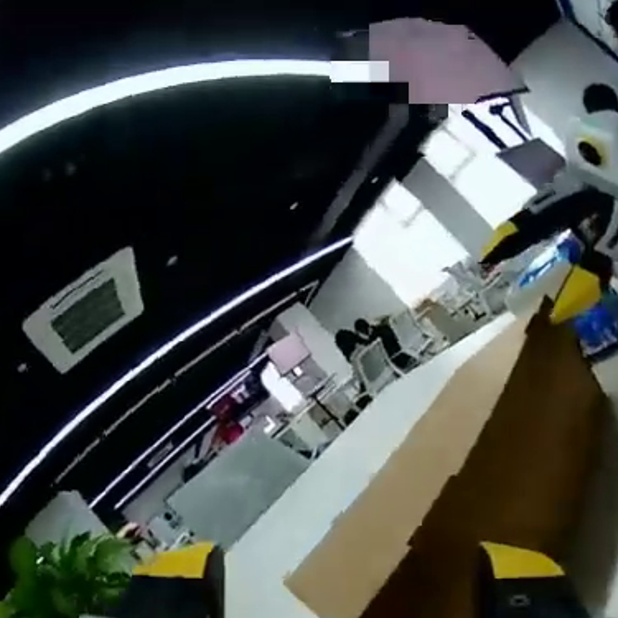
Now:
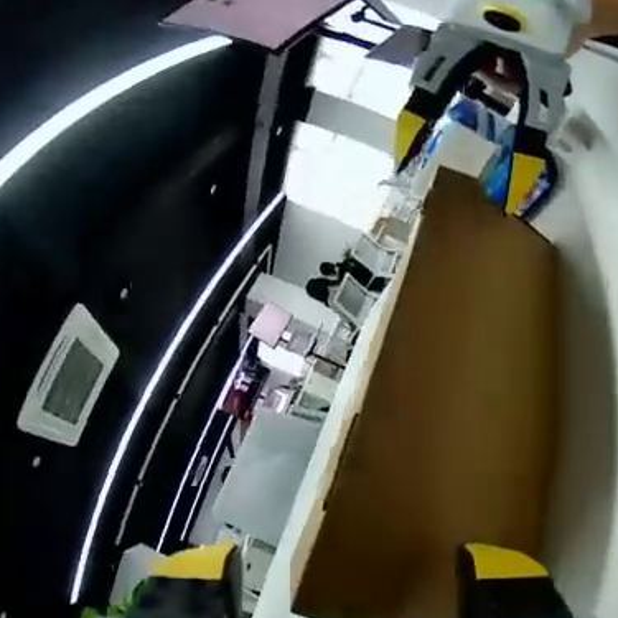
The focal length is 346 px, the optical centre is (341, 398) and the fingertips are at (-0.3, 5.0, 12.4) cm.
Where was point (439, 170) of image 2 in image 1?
[544, 298]
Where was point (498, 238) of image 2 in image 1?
[563, 370]
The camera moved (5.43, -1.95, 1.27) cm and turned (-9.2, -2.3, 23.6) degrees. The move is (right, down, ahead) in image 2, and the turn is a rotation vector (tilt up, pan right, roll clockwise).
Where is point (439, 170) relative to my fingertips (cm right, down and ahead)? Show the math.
Match in image 1: (544, 298)
Lens distortion: too large to triangulate
Estimated depth ≈ 20.5 cm
Right of the camera ≈ 7.1 cm
Down from the camera ≈ -16.6 cm
Offset = (right, down, depth) - fingertips = (7.1, -16.6, 20.5) - (-0.3, 5.0, 12.4) = (7.4, -21.6, 8.1) cm
Between the fingers? no
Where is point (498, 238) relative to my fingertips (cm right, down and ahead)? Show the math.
Match in image 1: (563, 370)
Lens distortion: too large to triangulate
Estimated depth ≈ 19.9 cm
Right of the camera ≈ 10.6 cm
Down from the camera ≈ -10.9 cm
Offset = (right, down, depth) - fingertips = (10.6, -10.9, 19.9) - (-0.3, 5.0, 12.4) = (10.9, -15.9, 7.5) cm
Between the fingers? no
